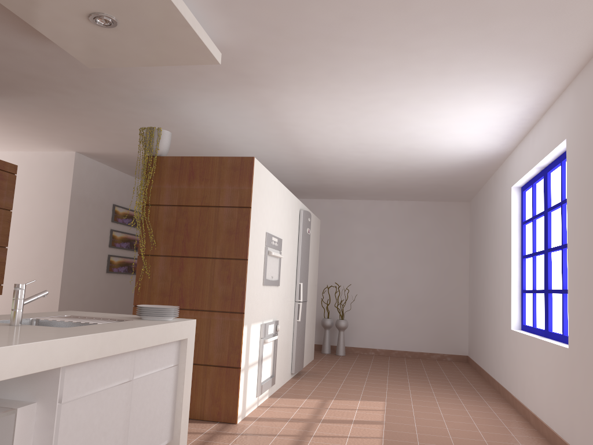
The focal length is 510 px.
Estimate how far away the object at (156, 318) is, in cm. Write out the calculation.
Edges: (140, 316), (177, 317)
Physical size ≈ 20.7 cm
Size in pixels = sqrt((177 - 140)^2 + (317 - 316)^2) = 37 px
Depth = focal length * physical size / size in pixels = 510 * 20.7 / 37 = 285.3 cm
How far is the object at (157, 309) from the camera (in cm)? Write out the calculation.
Edges: (136, 308), (179, 309)
Physical size ≈ 23.7 cm
Size in pixels = sqrt((179 - 136)^2 + (309 - 308)^2) = 43 px
Depth = focal length * physical size / size in pixels = 510 * 23.7 / 43 = 281.1 cm
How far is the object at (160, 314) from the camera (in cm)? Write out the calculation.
Edges: (136, 313), (179, 313)
Physical size ≈ 24.0 cm
Size in pixels = 179 - 136 = 43 px
Depth = focal length * physical size / size in pixels = 510 * 24.0 / 43 = 284.7 cm
